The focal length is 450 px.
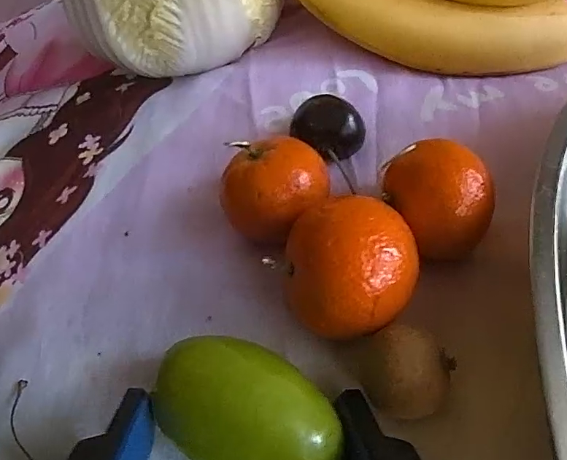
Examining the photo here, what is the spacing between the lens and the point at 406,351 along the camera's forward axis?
108 millimetres

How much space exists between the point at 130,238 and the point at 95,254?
16 mm

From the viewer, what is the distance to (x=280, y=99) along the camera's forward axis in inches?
7.54

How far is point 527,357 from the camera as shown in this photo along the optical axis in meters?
0.115

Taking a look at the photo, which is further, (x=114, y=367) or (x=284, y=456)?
(x=114, y=367)

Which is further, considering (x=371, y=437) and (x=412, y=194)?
(x=412, y=194)

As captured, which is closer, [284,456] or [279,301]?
[284,456]

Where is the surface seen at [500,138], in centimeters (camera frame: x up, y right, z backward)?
(3.8, 8.8, -16.4)

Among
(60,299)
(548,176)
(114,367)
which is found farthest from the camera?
(60,299)

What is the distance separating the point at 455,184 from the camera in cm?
12.3

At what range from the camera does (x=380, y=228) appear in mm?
117

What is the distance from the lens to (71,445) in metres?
0.124

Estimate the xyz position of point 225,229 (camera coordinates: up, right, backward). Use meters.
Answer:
(0.000, -0.021, -0.161)

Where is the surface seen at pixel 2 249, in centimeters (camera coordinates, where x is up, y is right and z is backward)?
(-0.6, -13.3, -18.3)

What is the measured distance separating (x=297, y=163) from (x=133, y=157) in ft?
0.291

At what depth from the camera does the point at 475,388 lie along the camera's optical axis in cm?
11.4

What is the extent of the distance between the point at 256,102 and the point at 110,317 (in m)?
0.111

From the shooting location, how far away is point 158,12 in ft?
0.570

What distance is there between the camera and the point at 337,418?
0.103 meters

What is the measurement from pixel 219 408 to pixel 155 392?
0.075 feet

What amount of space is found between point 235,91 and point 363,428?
15.9cm

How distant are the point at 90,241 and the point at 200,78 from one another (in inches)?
4.03

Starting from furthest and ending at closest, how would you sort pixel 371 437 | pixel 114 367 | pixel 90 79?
pixel 90 79
pixel 114 367
pixel 371 437
